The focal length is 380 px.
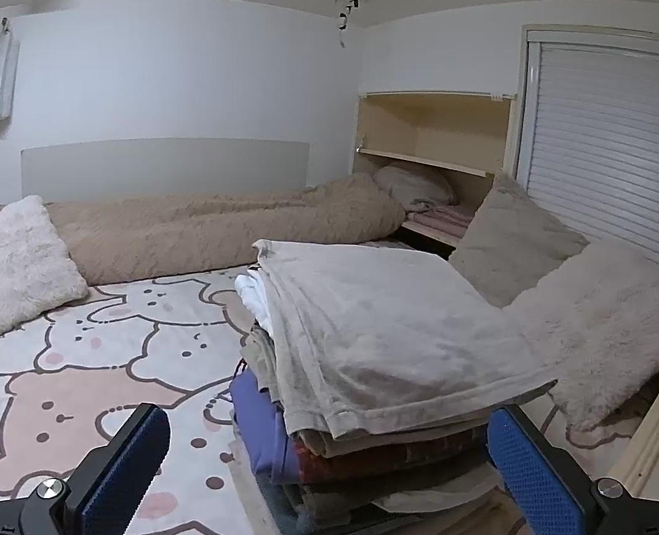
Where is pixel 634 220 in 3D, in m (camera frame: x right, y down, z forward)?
(0.785, -0.141, 0.743)

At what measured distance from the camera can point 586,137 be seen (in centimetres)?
82.9

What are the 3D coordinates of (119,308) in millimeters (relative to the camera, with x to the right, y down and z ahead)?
(-553, 99, 889)

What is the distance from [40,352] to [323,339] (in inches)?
28.99

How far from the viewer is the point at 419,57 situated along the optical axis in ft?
4.187

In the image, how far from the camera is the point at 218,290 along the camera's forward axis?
3.419 feet

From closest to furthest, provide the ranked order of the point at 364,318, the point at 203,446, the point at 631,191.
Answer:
the point at 364,318 → the point at 203,446 → the point at 631,191

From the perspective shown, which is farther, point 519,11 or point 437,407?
point 519,11

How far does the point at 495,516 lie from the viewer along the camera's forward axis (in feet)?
1.275

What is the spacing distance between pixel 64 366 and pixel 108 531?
2.510 ft

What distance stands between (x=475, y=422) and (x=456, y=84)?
1197 mm

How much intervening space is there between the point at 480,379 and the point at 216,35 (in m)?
1.443

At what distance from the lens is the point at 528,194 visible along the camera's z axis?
3.394 ft

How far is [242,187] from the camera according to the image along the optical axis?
1.468 m

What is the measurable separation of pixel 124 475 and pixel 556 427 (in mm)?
684

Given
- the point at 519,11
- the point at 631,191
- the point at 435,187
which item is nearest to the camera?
the point at 631,191

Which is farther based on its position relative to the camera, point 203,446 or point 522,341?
point 203,446

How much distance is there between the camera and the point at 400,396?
273 mm

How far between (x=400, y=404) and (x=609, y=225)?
91.2 centimetres

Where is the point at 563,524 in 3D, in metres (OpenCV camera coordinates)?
(0.053, 0.056, 0.058)

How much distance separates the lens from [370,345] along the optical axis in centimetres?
29.9

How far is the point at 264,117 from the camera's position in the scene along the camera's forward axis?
1.435 m

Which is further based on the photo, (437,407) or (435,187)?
(435,187)
